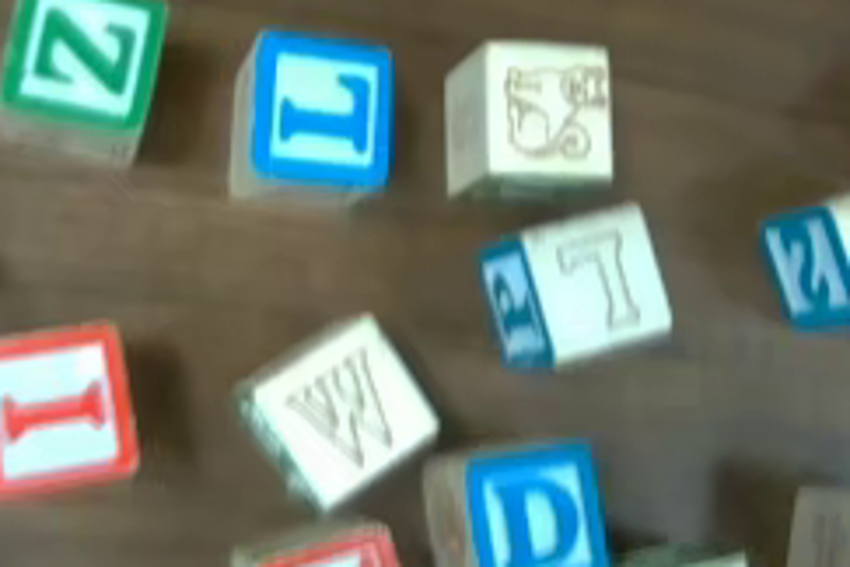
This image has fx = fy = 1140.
Query: What width must the gripper clear to close on the white wooden cube near (337,411)? A rough figure will do. Tell me briefly.
Result: Maybe 33 millimeters.
